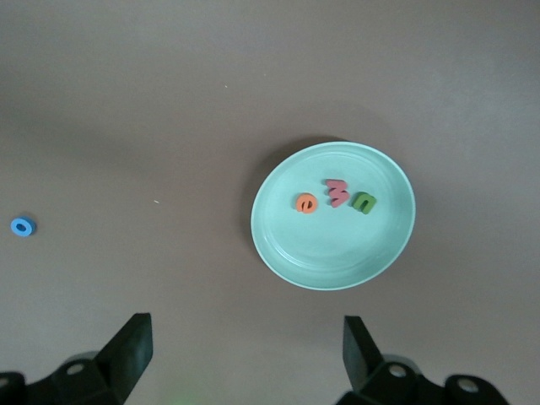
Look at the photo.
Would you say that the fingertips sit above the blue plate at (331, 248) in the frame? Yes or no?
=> No.
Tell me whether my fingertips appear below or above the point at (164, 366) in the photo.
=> Above.
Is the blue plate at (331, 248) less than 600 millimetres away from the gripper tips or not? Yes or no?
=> Yes.
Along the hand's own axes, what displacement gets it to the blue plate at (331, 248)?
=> 91 millimetres to the right, then 31 millimetres down, then 267 millimetres forward.
